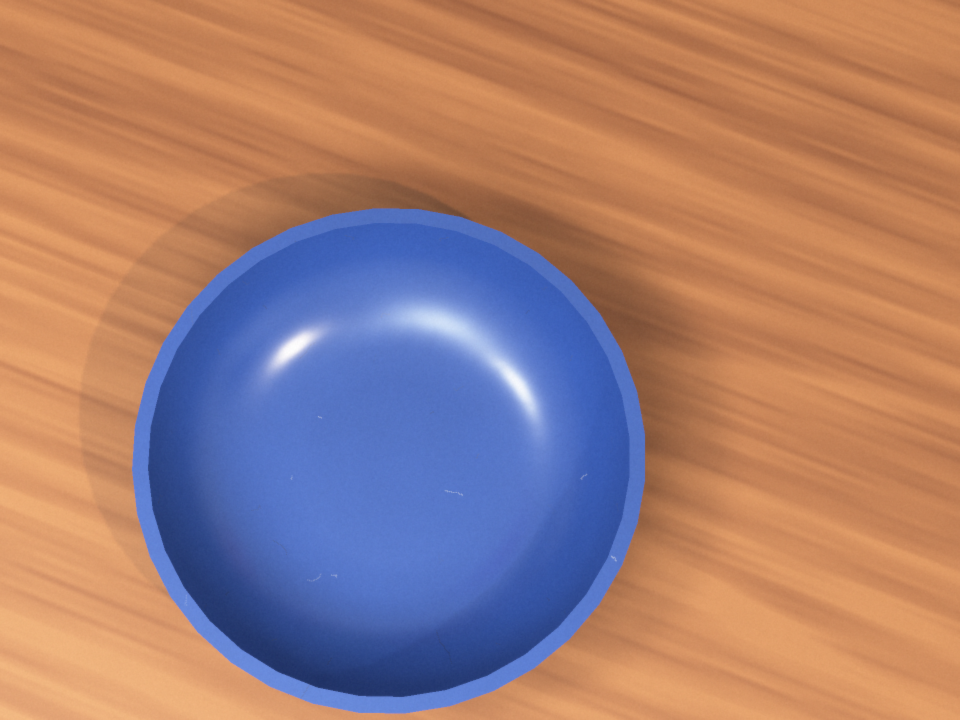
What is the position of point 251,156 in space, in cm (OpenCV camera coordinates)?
(-4.8, -4.3, 36.8)

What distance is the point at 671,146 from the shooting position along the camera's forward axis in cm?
36.9

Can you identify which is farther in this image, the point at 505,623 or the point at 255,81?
the point at 255,81

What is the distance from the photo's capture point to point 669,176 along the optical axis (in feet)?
1.21

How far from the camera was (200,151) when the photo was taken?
0.37 metres

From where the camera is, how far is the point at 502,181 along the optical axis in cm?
36.7

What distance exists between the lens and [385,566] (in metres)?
0.34

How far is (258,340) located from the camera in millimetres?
349

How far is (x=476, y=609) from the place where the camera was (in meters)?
0.34

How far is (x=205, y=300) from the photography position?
13.25 inches

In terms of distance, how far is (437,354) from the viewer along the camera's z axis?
1.162ft

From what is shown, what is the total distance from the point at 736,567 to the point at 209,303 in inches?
4.59

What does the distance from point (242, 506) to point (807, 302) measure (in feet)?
0.40

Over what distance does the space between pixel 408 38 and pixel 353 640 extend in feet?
0.42

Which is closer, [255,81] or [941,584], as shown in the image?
[941,584]

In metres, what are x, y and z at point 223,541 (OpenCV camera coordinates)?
(-0.050, 0.035, 0.340)

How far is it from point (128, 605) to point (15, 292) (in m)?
0.07

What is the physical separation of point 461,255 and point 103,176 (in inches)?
3.18

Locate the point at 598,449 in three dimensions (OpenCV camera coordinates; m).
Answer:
(0.023, 0.017, 0.340)

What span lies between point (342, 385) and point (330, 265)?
0.03m

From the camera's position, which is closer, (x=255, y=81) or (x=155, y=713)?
(x=155, y=713)
